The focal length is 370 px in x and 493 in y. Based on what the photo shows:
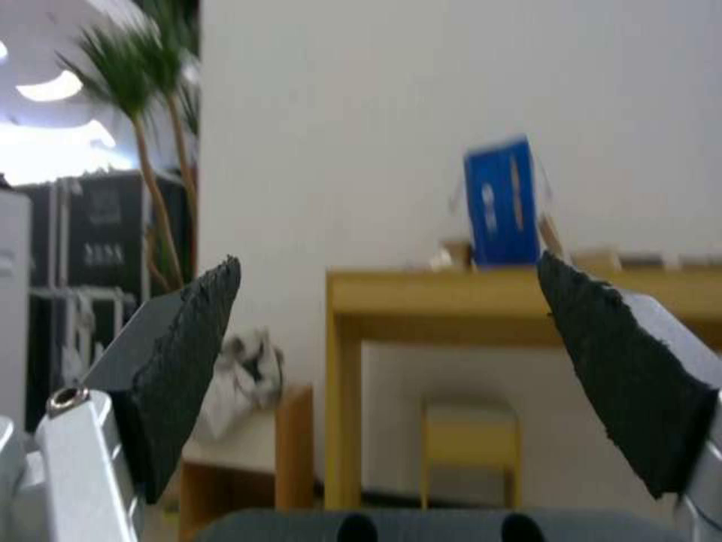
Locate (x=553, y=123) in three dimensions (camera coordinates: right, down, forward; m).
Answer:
(0.795, -0.472, 1.527)

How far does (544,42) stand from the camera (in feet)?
5.08

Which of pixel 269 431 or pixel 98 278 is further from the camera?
pixel 98 278

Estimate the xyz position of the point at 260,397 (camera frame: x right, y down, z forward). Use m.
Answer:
(-0.338, 0.304, 1.196)

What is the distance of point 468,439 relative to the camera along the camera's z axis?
1282mm

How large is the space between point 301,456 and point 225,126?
1.33 m

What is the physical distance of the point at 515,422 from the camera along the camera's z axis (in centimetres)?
125.8

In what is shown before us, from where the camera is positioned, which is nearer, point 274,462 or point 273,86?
point 274,462

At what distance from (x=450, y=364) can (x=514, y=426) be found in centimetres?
36.1

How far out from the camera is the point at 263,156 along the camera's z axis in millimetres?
1865

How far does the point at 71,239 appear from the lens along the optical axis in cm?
231.1

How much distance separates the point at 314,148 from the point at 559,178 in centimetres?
110.0

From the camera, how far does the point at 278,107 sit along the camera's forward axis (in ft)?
6.10

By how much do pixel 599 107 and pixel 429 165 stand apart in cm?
69.7

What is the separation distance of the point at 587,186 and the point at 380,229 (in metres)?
0.87

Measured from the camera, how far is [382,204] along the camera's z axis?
1.70 meters

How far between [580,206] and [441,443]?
0.91 meters

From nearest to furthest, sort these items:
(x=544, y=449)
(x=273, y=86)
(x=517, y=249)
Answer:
(x=517, y=249), (x=544, y=449), (x=273, y=86)

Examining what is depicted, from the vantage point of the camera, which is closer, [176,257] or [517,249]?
[517,249]

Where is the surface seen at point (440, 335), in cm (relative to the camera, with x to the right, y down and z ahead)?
(29.2, 17.8, 140.0)

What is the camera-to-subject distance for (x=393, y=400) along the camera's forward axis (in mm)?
1608

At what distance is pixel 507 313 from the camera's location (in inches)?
44.46

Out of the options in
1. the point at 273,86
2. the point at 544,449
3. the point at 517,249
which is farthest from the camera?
the point at 273,86
